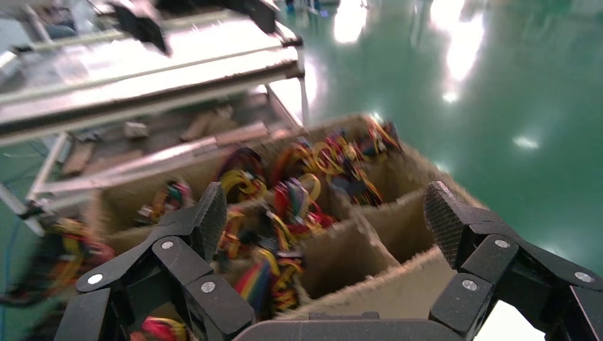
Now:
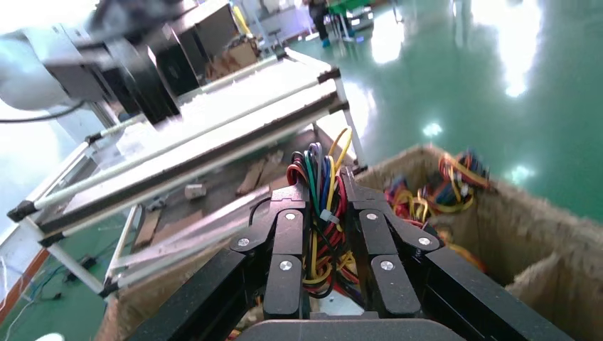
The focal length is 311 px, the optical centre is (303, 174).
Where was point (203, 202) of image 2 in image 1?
[143, 142]
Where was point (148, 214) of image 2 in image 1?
[80, 145]
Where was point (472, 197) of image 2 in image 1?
[386, 153]
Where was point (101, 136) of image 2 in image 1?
[31, 50]
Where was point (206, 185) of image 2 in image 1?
[149, 126]
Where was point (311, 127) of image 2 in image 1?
[264, 90]
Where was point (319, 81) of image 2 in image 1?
[282, 46]
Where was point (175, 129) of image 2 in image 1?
[125, 61]
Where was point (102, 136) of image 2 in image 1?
[34, 50]
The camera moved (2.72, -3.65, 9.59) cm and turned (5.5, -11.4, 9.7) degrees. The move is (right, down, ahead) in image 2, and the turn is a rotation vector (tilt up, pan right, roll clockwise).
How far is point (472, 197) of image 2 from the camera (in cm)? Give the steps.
In image 1: (386, 153)
Lens distortion: small
Corrected for the turn = (386, 153) rotated by (-5.5, 11.4, -9.7) degrees = (454, 162)
Parallax in y = 162 - 197 = -35 px
Pixels from centre = 162 - 174 = -12 px
Depth = (focal length * move down - pixels from centre * move ahead) / parallax = (311 * (-3.65) - (-12) * 9.59) / (-35) = (-1135.15 - (-115.08)) / (-35) = -1020.07 / (-35) = 29.1 cm
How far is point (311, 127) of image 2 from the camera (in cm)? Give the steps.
In image 1: (264, 90)
Lens distortion: small
Corrected for the turn = (264, 90) rotated by (-5.5, 11.4, -9.7) degrees = (315, 124)
Parallax in x = 315 - 311 = 4 px, too small to triangulate
Depth by eye: about 179.1 cm
